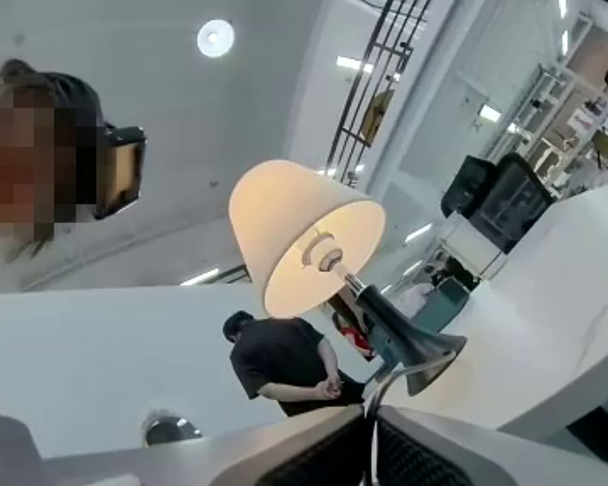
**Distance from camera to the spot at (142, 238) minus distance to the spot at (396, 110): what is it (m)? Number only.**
2.7

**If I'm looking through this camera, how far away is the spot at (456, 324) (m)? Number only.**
0.4

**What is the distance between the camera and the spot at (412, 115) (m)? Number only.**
2.8

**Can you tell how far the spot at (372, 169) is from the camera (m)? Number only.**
3.5

